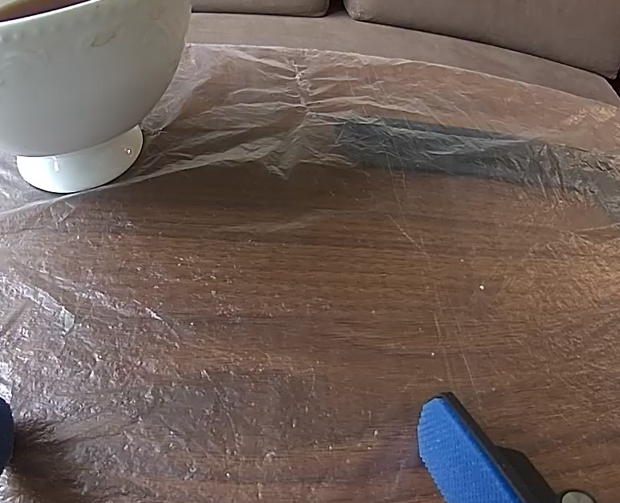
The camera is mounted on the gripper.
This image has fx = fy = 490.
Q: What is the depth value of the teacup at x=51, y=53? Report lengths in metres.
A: ~0.090 m
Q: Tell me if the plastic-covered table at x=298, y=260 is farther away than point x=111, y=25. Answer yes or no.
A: yes
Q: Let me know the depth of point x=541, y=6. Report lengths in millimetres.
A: ~1142 mm
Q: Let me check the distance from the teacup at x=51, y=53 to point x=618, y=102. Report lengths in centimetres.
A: ~158.4 cm
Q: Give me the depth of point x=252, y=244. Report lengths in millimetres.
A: ~144 mm
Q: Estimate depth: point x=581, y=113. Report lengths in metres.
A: ~0.231 m
